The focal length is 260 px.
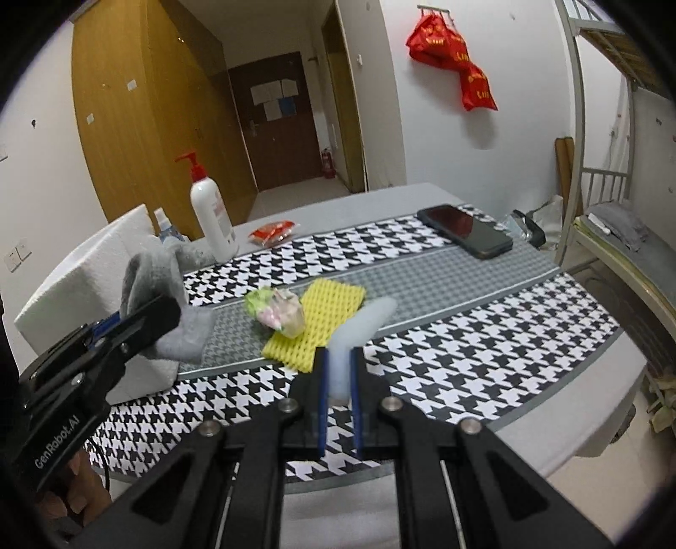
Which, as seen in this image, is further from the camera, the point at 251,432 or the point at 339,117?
the point at 339,117

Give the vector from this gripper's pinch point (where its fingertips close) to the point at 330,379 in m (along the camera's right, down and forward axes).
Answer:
(-0.005, 0.007, -0.012)

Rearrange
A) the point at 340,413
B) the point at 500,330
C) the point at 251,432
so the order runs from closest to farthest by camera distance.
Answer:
the point at 251,432 < the point at 340,413 < the point at 500,330

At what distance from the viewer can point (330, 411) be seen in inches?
7.53

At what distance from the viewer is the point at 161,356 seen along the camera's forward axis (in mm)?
105

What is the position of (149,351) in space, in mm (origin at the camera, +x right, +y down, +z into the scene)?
(-97, 33, 104)

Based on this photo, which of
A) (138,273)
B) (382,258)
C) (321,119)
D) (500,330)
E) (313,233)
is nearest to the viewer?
(138,273)

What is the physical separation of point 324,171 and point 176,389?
12.406ft

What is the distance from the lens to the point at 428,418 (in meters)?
0.072

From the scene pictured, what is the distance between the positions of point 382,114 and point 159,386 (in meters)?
1.659

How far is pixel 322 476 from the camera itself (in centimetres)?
14.9

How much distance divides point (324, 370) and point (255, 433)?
4.2 centimetres

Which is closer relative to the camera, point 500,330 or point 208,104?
point 500,330

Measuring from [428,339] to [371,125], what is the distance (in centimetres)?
176.8

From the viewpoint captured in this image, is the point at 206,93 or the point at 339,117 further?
the point at 339,117

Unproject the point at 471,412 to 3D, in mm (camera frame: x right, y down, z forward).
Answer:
(103, 97, 164)

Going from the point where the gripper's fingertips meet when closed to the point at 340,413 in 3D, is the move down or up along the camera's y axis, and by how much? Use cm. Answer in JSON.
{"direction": "down", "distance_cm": 6.3}

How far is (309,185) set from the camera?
3467 millimetres

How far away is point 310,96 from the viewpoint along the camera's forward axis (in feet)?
9.701

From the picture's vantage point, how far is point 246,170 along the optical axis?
3185 mm

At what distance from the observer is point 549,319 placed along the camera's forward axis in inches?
8.30

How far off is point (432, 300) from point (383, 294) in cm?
5.6

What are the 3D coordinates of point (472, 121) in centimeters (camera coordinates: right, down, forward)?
(77.8, -96.0, 112.2)

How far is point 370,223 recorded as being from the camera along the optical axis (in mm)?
439

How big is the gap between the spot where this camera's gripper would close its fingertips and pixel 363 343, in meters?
0.016

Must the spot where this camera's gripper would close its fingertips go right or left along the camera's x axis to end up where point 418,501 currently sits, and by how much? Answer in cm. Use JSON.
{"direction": "right", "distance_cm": 1.7}

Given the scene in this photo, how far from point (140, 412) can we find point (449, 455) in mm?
301
